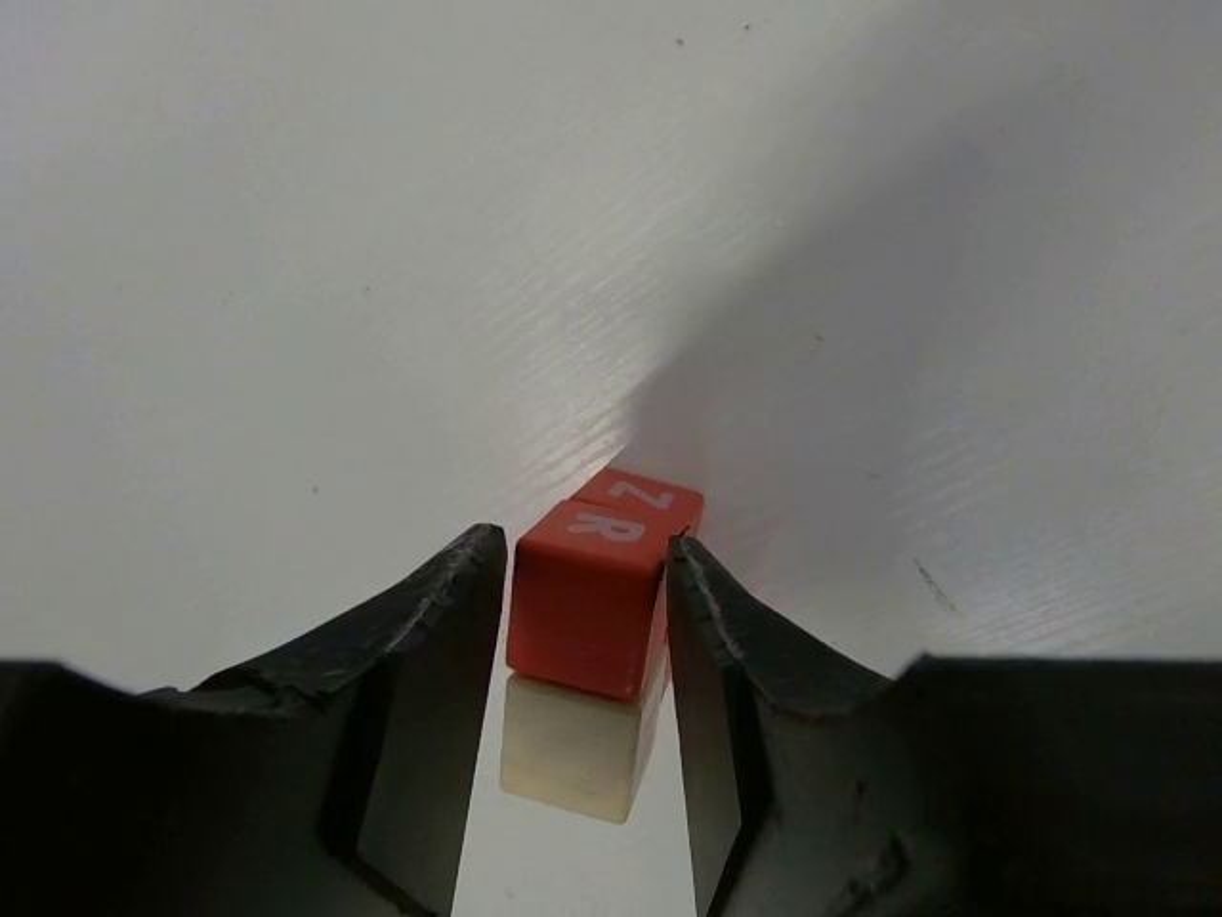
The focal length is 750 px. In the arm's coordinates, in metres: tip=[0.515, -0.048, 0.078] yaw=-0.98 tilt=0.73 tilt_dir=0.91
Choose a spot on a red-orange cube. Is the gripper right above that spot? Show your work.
Red-orange cube: pixel (587, 564)
Spot straight below the gripper: (580, 549)
Gap right in the picture ≈ 0.002 m
Gap up in the picture ≈ -0.002 m
Picture right, in the arm's axes = (cos(yaw), sin(yaw)) = (cos(-0.98), sin(-0.98)) = (0.557, -0.830)
Picture up, in the arm's axes = (-sin(yaw), cos(yaw)) = (0.830, 0.557)
Move = gap right * picture right + gap up * picture up = 0.002 * (0.557, -0.830) + (-0.002) * (0.830, 0.557) = (-0.001, -0.003) m
New position = tip + move = (0.515, -0.048) + (-0.001, -0.003) = (0.514, -0.051) m
Distance to move = sqrt((-0.001)^2 + (-0.003)^2) = 0.003 m
Lined up (within 0.02 m)? 0.003 < 0.02, so yes
